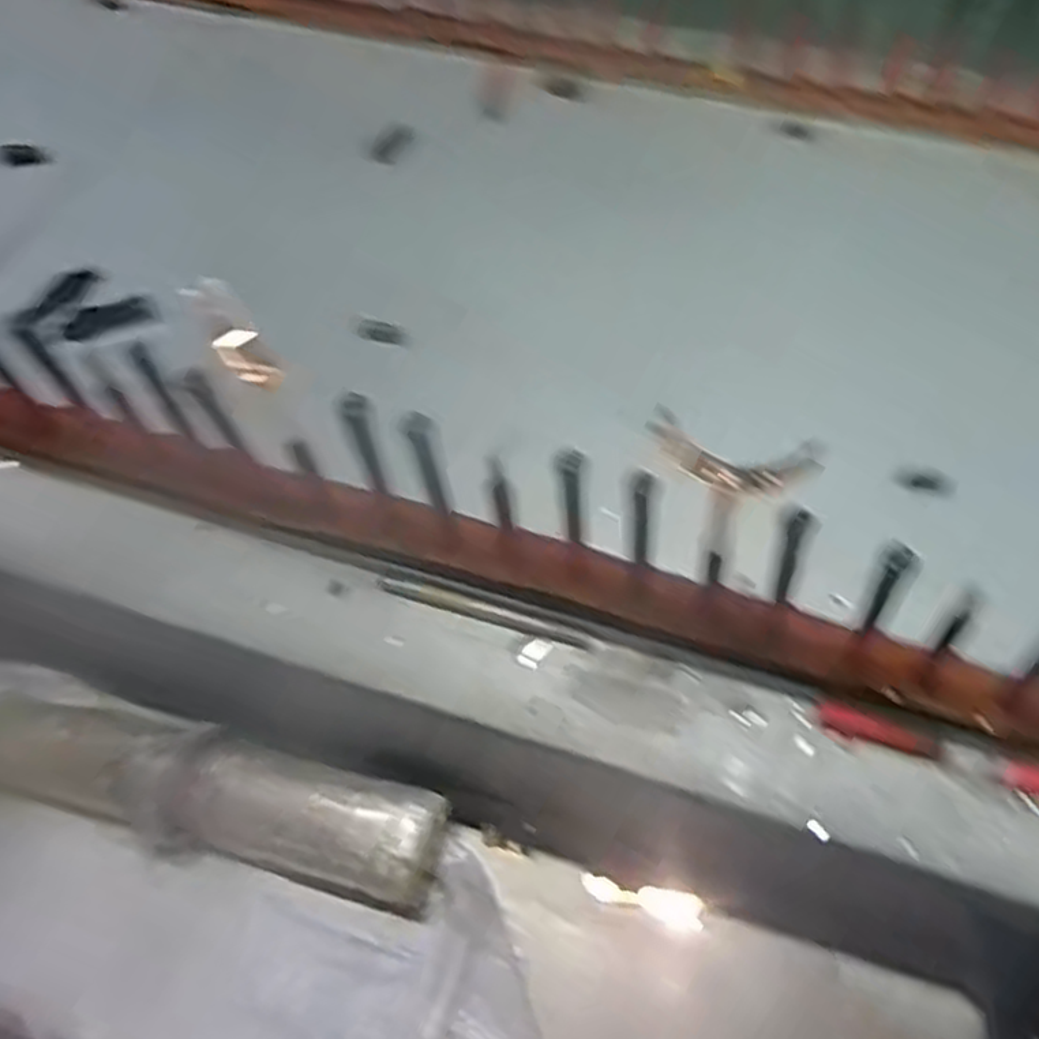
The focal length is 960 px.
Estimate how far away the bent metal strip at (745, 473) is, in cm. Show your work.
Edge pixels: (647, 428), (820, 468)
Real size ≈ 10.2 cm
Size in the image = √((820 − 647)² + (468 − 428)²) = 178 px
Depth = focal length × real size ÷ size in the image = 960 × 10.2 ÷ 178 = 55.0 cm
